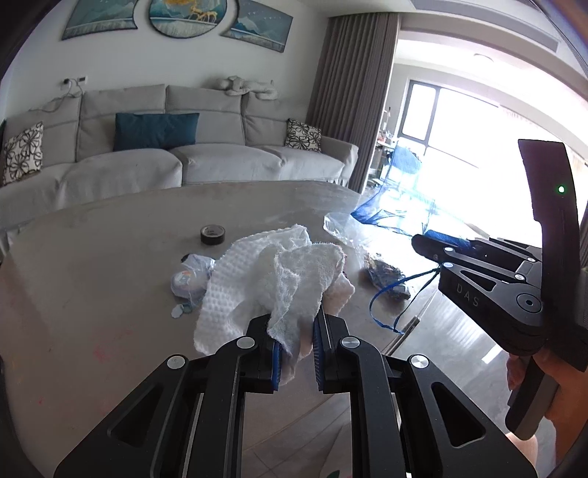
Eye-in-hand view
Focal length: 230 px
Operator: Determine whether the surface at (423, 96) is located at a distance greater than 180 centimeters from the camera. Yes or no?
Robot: Yes.
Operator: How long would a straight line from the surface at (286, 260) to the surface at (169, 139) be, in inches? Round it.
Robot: 65 inches.
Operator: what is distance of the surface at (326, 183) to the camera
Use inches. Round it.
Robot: 40 inches.
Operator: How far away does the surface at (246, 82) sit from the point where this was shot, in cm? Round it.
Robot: 168 centimeters.
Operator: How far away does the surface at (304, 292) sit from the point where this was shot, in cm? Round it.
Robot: 10 centimeters.
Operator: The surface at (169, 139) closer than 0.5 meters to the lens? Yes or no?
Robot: No.
